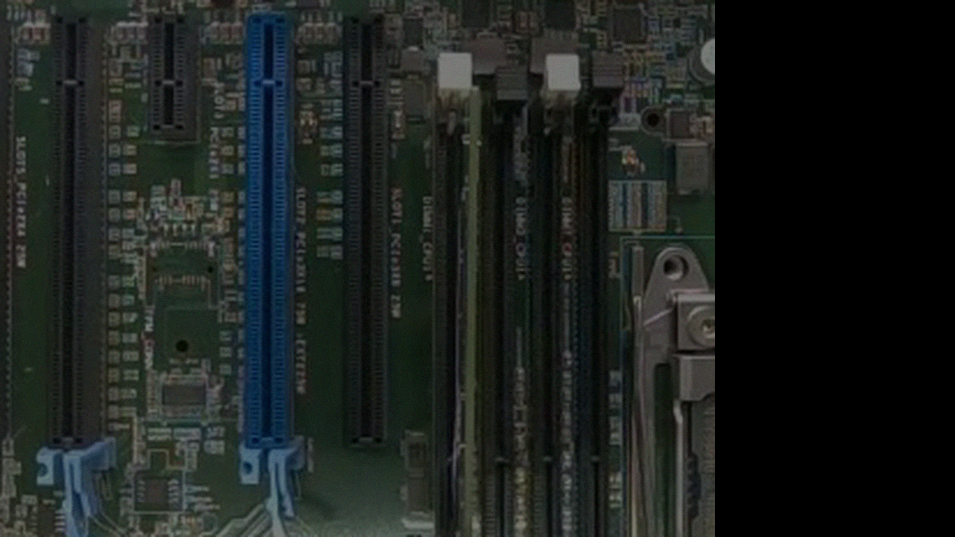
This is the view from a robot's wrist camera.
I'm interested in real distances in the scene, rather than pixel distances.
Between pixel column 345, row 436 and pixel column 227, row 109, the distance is 3.0 inches.
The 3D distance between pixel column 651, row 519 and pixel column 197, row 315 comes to 4.3 inches.
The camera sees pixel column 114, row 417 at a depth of 8.0 inches.
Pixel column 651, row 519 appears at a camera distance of 7.7 inches.
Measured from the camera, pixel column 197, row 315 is 7.9 inches away.
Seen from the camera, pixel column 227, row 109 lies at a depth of 7.9 inches.
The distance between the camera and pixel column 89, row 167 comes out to 7.9 inches.
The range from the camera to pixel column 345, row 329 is 7.8 inches.
